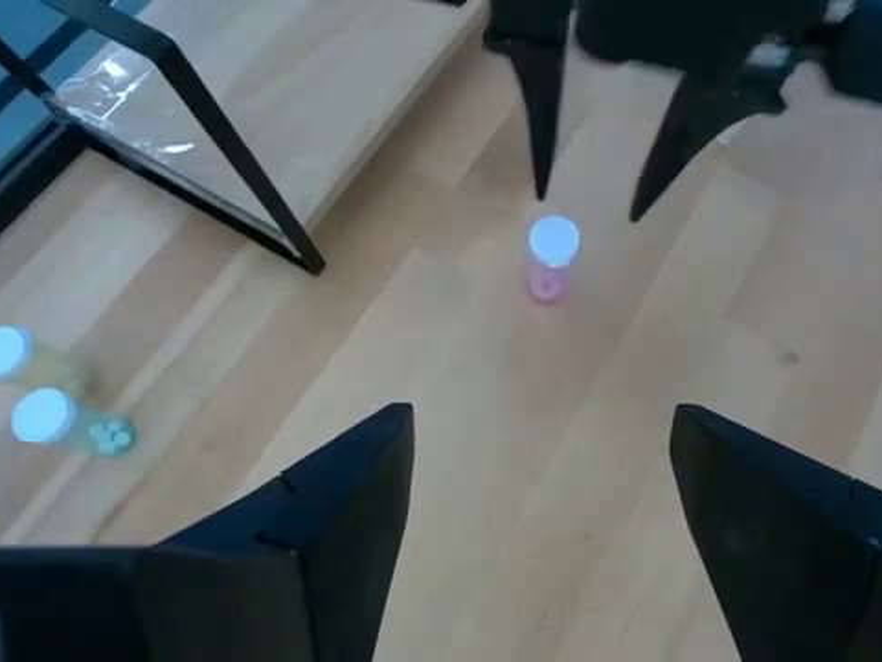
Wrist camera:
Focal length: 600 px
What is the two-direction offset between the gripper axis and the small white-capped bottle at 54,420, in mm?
Aligning the claw with the small white-capped bottle at 54,420 in the end effector's frame takes 217 millimeters to the left and 78 millimeters down.
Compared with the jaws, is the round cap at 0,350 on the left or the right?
Going by the photo, left.
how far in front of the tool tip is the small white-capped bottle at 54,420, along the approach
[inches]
Roughly 6.0 inches ahead of the tips.
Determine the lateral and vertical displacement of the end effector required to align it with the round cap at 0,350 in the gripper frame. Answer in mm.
In the tool frame, pointing the fingers straight at the round cap at 0,350 calls for a shift of 253 millimeters to the left and 51 millimeters down.
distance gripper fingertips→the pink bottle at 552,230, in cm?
21.4 centimeters.
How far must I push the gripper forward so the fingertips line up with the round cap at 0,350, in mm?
175 millimeters along the approach axis.
